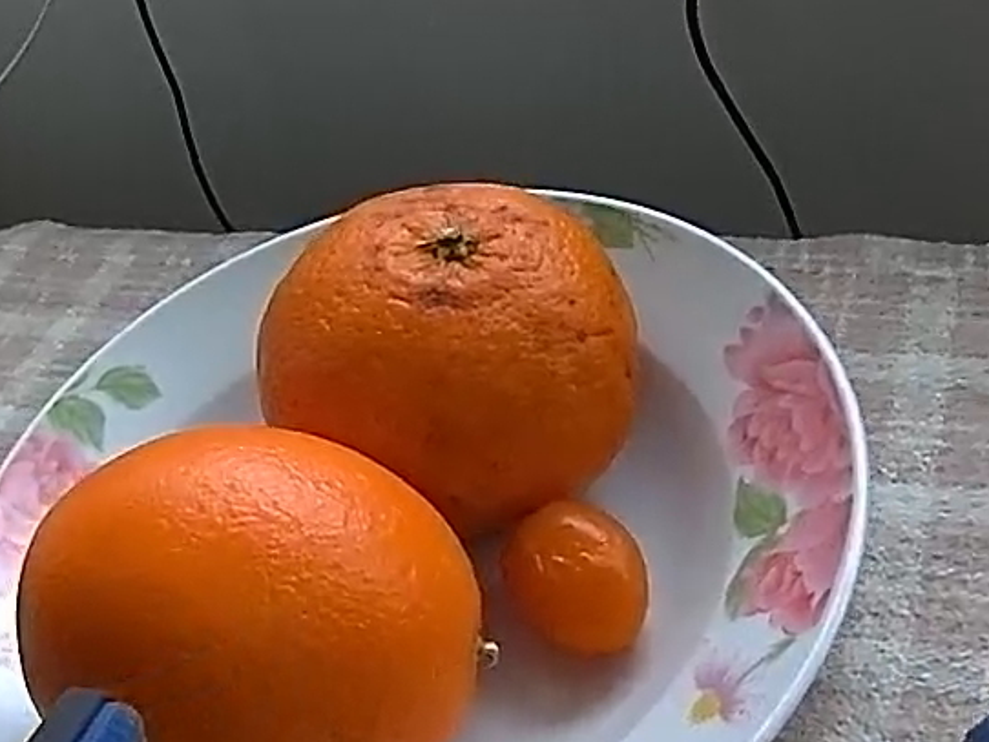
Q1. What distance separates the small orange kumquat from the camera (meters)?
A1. 0.190 m.

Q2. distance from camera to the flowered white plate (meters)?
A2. 0.200 m.

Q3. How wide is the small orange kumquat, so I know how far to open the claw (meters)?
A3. 0.025 m.

